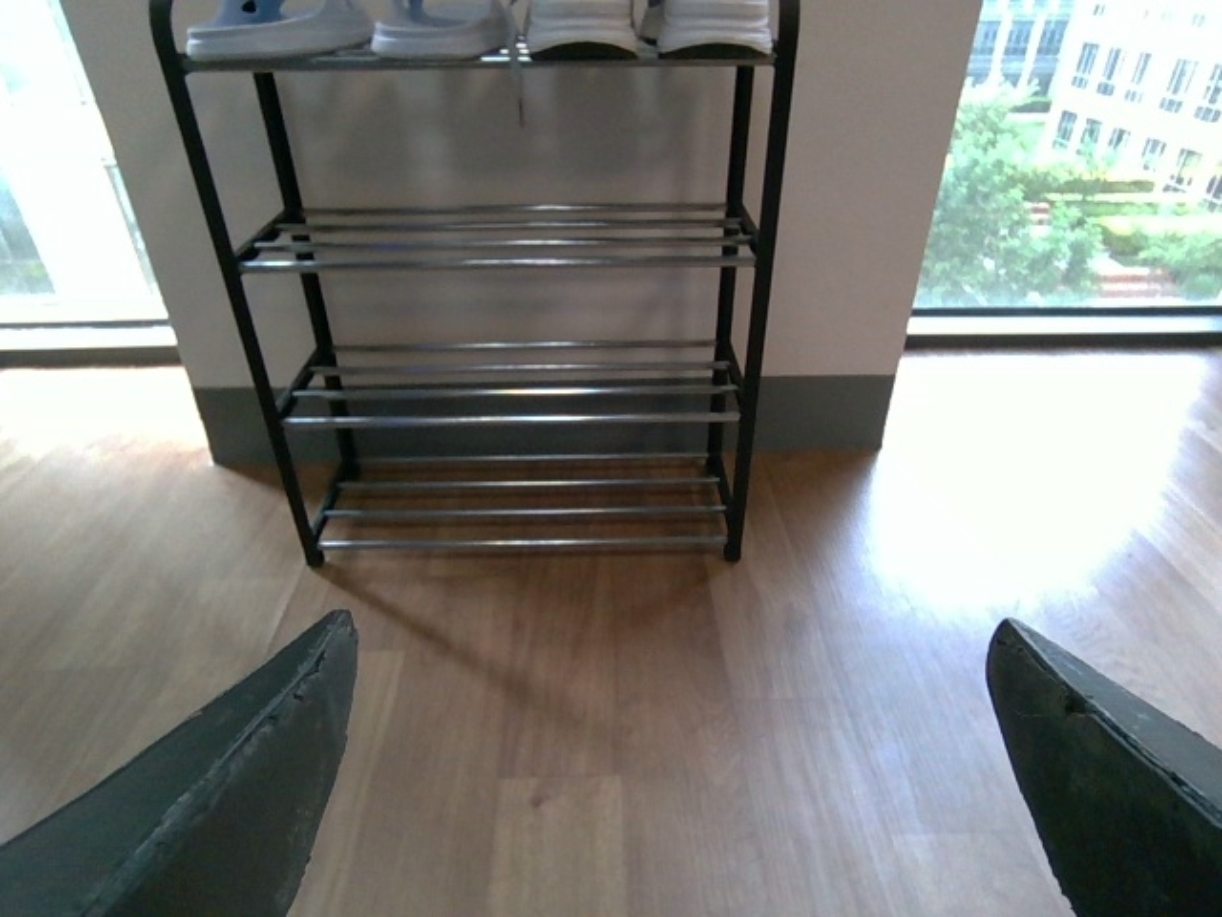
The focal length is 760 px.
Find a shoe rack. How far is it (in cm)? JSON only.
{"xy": [638, 495], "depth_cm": 104.4}
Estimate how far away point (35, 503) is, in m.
1.04
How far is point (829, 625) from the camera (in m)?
0.82
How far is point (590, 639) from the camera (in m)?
0.81
